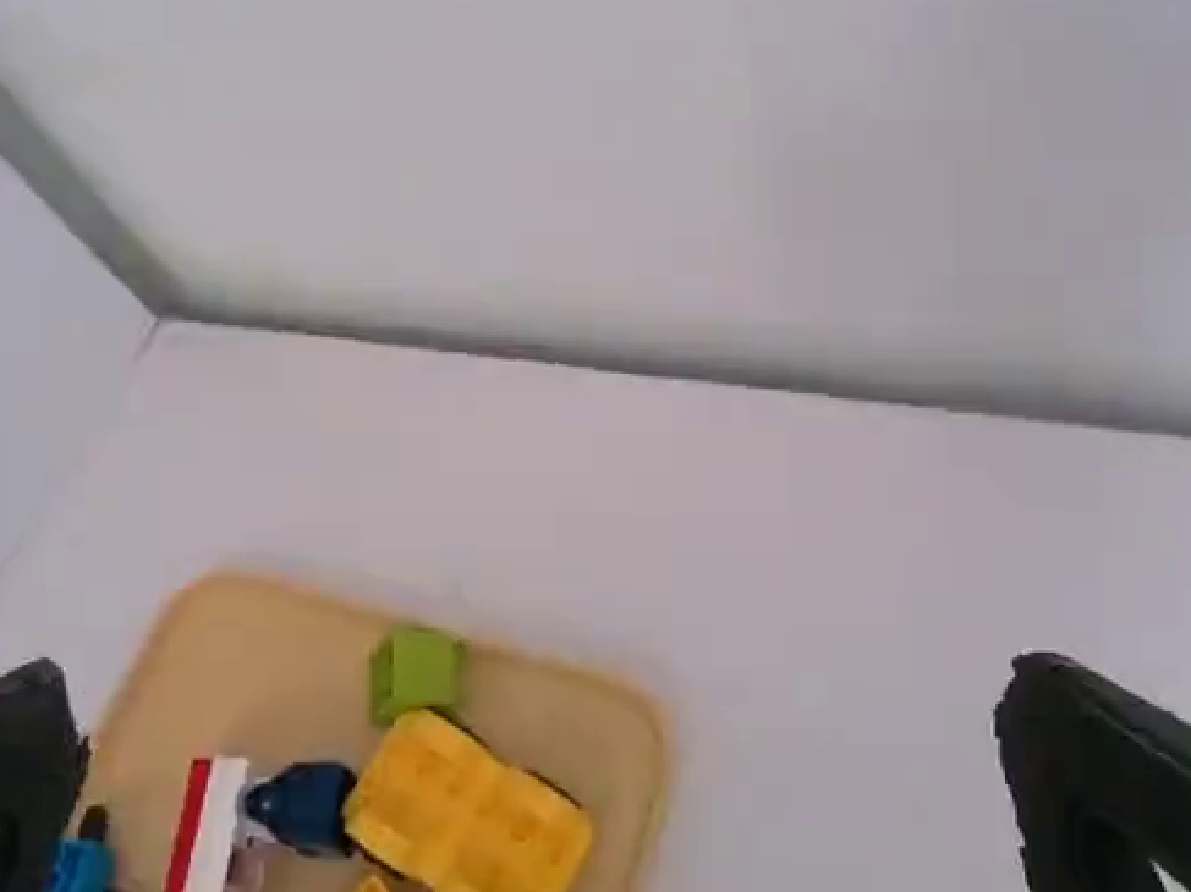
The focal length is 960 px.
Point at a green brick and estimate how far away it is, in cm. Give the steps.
Pixel: (414, 675)
Endpoints: (370, 675), (460, 675)
Size in the image = 460 - 370 = 90 px
Real size ~ 4.2 cm
Distance from the camera = focal length * real size / size in the image = 960 * 4.2 / 90 = 44.8 cm
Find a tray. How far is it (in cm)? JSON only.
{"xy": [644, 749], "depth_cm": 38.9}
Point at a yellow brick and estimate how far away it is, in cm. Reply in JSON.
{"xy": [470, 827], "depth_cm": 36.9}
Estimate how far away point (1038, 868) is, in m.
0.089
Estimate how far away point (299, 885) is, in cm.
39.5
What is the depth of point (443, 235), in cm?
50.2
